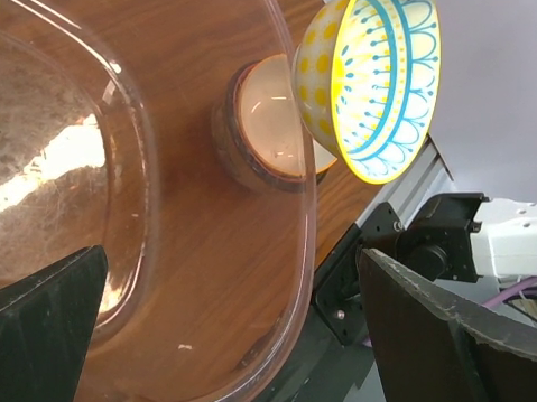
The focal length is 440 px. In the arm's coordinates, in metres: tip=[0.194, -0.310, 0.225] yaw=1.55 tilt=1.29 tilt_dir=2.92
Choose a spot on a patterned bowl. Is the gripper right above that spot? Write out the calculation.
Patterned bowl: at (373, 120)
Spot straight below the gripper: (61, 314)
Offset right in the picture: about 0.117 m
Offset up in the picture: about 0.107 m
Picture right, in the arm's axes = (cos(yaw), sin(yaw)) = (cos(1.55), sin(1.55)) = (0.021, 1.000)
Picture up, in the arm's axes = (-sin(yaw), cos(yaw)) = (-1.000, 0.021)
Move = offset right * picture right + offset up * picture up = 0.117 * (0.021, 1.000) + 0.107 * (-1.000, 0.021) = (-0.105, 0.119) m
Target = tip + move = (0.194, -0.310) + (-0.105, 0.119) = (0.089, -0.191) m
Distance to move = sqrt((-0.105)^2 + 0.119^2) = 0.159 m
Lined up (within 0.02 m)? 0.159 >= 0.02, so no
